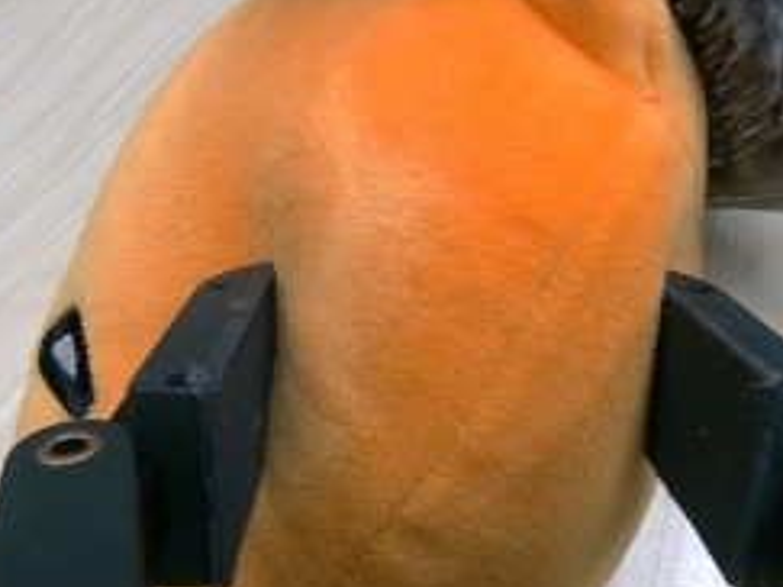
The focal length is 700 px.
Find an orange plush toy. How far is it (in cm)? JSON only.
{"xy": [420, 133], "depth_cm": 8.8}
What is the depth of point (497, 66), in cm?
9.1
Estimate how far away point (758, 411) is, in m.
0.070
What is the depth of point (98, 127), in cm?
28.4
